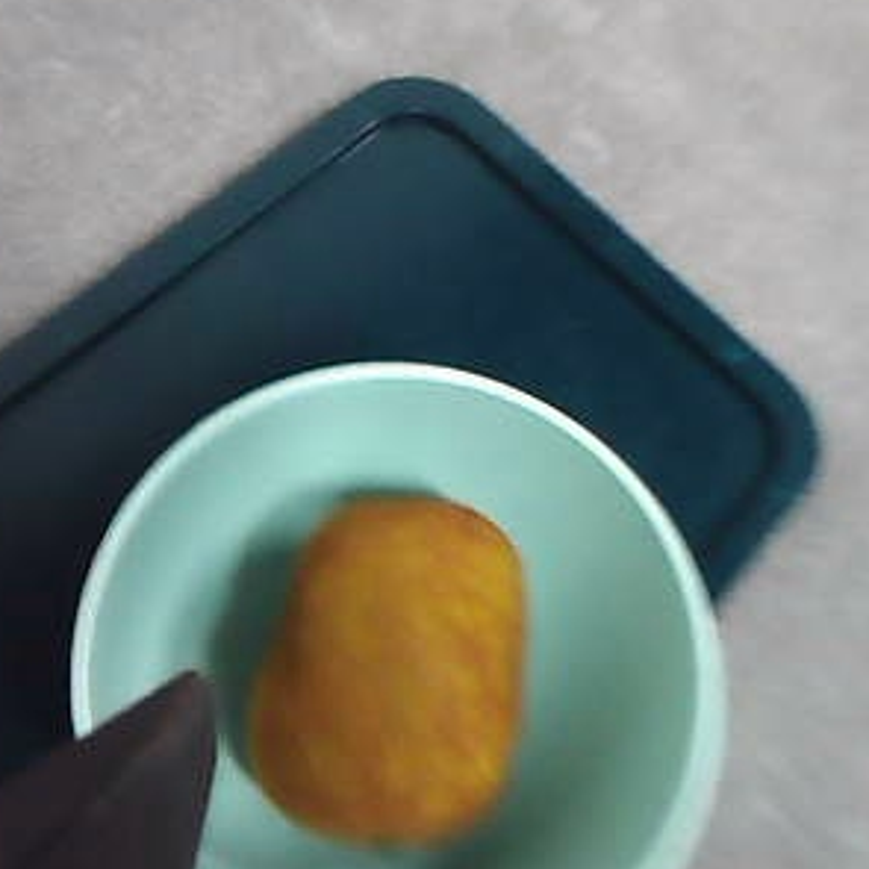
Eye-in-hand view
The estimated width of the golden fruit is 5 centimeters.
The distance from the camera to the golden fruit is 26 centimeters.
